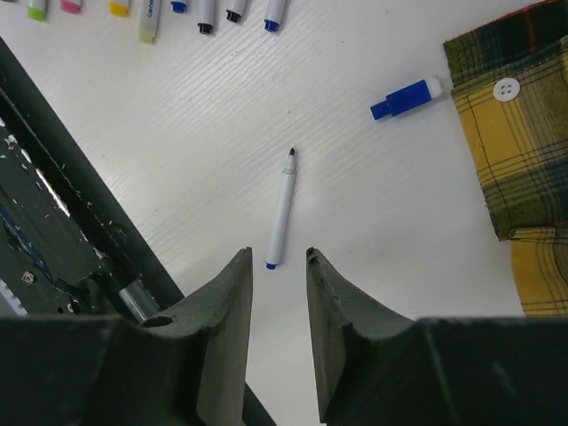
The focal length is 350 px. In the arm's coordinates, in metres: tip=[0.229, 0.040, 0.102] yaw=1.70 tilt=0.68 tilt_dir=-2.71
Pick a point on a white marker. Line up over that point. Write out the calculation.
White marker: at (288, 175)
Where the gripper would land: (313, 206)
Offset right in the picture ≈ -0.016 m
Offset up in the picture ≈ 0.021 m
Picture right, in the arm's axes = (cos(yaw), sin(yaw)) = (cos(1.70), sin(1.70)) = (-0.129, 0.992)
Picture up, in the arm's axes = (-sin(yaw), cos(yaw)) = (-0.992, -0.129)
Move = offset right * picture right + offset up * picture up = -0.016 * (-0.129, 0.992) + 0.021 * (-0.992, -0.129) = (-0.019, -0.019) m
New position = tip + move = (0.229, 0.040) + (-0.019, -0.019) = (0.210, 0.021) m
Length of the move = sqrt((-0.019)^2 + (-0.019)^2) = 0.027 m
Lined up to begin with (within 0.02 m)? 0.027 >= 0.02, so no
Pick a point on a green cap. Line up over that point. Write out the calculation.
Green cap: at (40, 15)
Where the gripper would land: (313, 206)
Offset right in the picture ≈ -0.204 m
Offset up in the picture ≈ 0.132 m
Picture right, in the arm's axes = (cos(yaw), sin(yaw)) = (cos(1.70), sin(1.70)) = (-0.129, 0.992)
Picture up, in the arm's axes = (-sin(yaw), cos(yaw)) = (-0.992, -0.129)
Move = offset right * picture right + offset up * picture up = -0.204 * (-0.129, 0.992) + 0.132 * (-0.992, -0.129) = (-0.105, -0.219) m
New position = tip + move = (0.229, 0.040) + (-0.105, -0.219) = (0.124, -0.179) m
Length of the move = sqrt((-0.105)^2 + (-0.219)^2) = 0.243 m
Lined up to begin with (within 0.02 m)? 0.243 >= 0.02, so no
